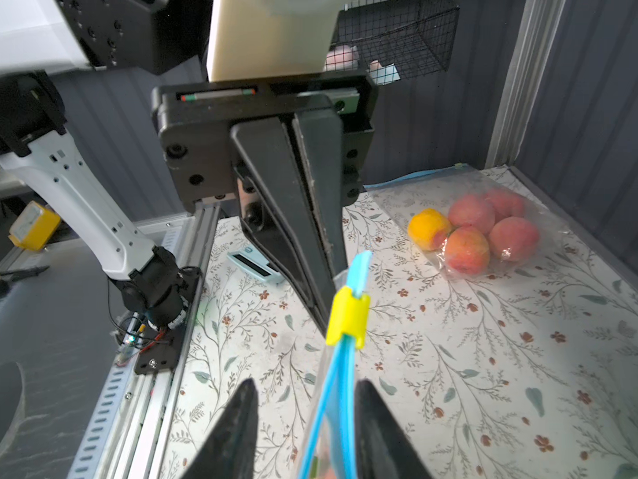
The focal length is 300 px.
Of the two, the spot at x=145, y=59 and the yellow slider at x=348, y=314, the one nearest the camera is the yellow slider at x=348, y=314.
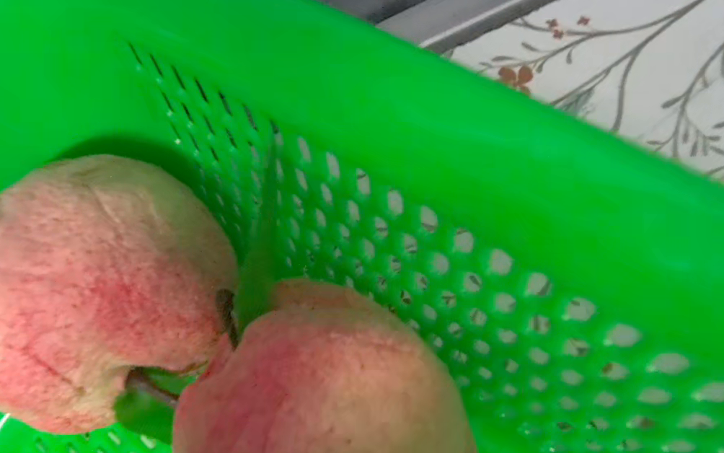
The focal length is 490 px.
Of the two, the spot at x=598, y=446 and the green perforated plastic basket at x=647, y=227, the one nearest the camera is the green perforated plastic basket at x=647, y=227.
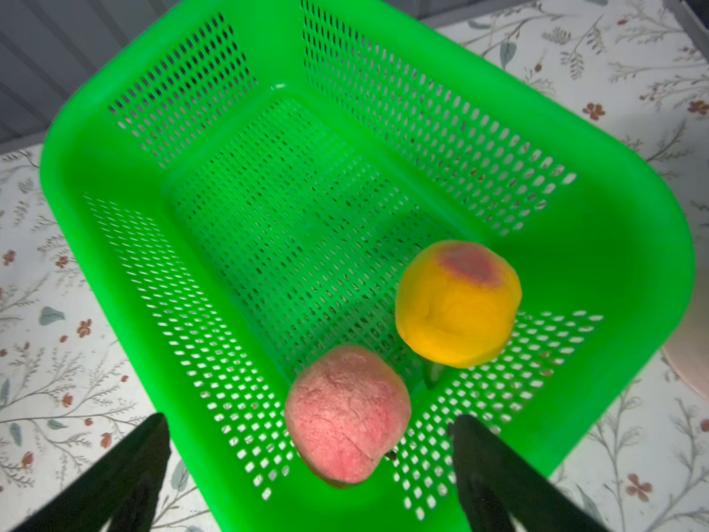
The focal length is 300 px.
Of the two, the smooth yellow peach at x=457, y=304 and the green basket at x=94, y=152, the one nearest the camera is the smooth yellow peach.
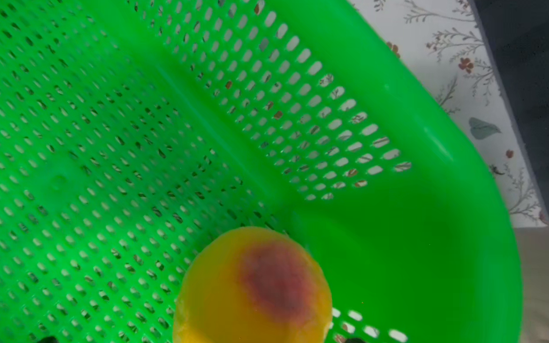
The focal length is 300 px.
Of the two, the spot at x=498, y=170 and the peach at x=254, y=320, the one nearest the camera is the peach at x=254, y=320.
